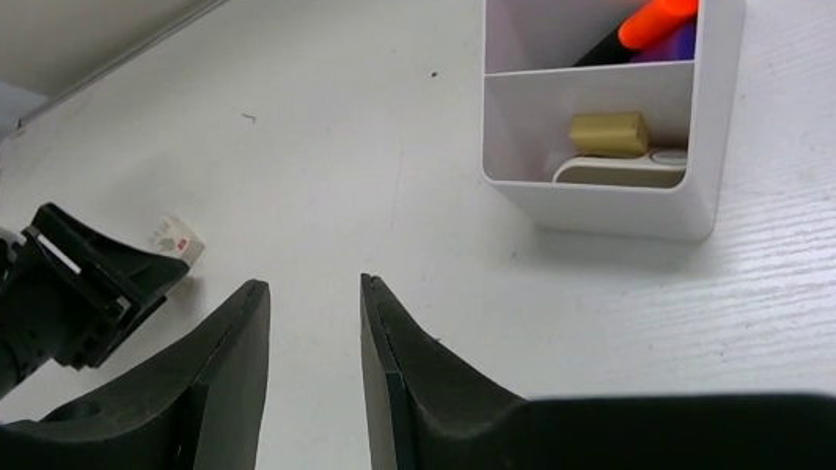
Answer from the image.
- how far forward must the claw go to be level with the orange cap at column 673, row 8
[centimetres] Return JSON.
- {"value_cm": 15.1}
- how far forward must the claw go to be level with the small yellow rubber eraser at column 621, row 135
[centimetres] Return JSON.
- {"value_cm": 13.2}
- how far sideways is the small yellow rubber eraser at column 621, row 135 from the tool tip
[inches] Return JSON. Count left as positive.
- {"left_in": -5.5}
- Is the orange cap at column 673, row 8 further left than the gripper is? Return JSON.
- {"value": false}
